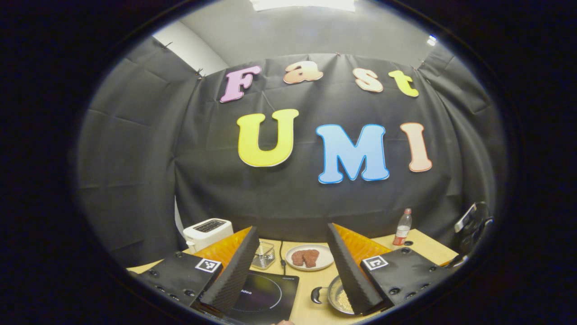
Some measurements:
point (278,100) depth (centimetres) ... 77
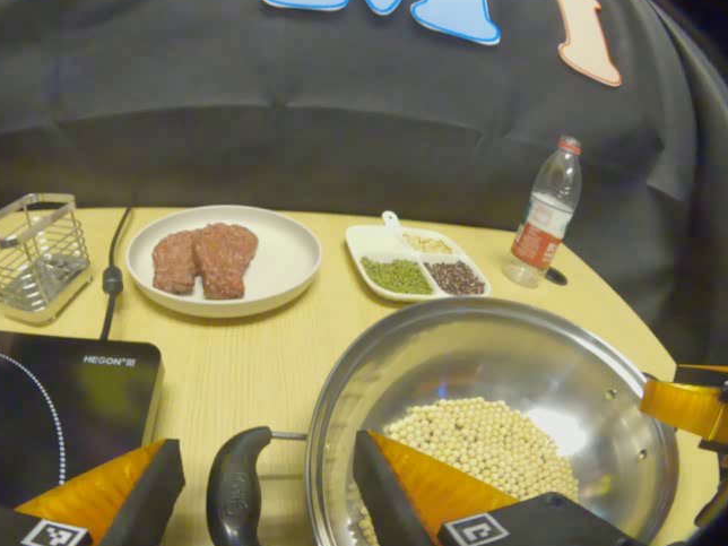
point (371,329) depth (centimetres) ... 23
